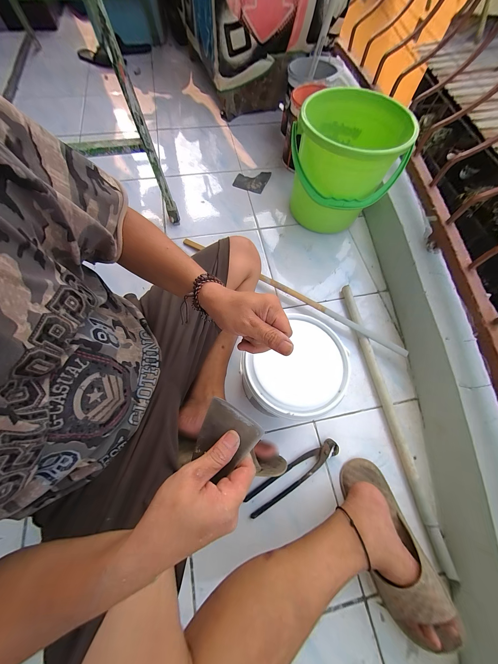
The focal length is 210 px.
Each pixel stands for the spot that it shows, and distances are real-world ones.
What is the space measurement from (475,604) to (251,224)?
0.965 metres

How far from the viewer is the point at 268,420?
0.483 metres

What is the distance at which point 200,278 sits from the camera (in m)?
0.258

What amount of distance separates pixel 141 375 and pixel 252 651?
359 mm

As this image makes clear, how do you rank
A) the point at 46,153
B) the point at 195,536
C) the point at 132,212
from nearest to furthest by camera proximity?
the point at 195,536, the point at 46,153, the point at 132,212

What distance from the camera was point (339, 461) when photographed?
1.509ft

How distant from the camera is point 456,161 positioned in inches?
19.59

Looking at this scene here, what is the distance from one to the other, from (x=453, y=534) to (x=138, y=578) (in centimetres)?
56.8

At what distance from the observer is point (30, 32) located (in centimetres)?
117.5

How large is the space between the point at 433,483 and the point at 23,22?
2.627 m

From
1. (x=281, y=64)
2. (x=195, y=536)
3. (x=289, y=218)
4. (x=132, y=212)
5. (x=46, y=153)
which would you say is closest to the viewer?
(x=195, y=536)

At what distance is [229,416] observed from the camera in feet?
0.789

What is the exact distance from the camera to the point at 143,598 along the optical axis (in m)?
0.264

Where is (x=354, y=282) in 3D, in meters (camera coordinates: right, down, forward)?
(0.312, -0.147, 0.626)

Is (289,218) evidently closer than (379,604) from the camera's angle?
No

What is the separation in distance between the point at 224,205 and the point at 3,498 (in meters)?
0.832

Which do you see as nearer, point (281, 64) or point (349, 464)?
point (349, 464)

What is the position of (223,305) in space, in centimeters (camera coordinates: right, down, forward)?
(-2.8, -3.0, 23.8)

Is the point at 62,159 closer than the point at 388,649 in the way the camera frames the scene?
Yes

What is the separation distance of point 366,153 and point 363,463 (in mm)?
679

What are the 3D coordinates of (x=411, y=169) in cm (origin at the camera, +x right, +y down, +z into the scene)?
(46.8, -46.7, 60.5)

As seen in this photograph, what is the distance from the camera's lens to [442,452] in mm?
454

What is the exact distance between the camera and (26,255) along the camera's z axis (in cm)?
17.7
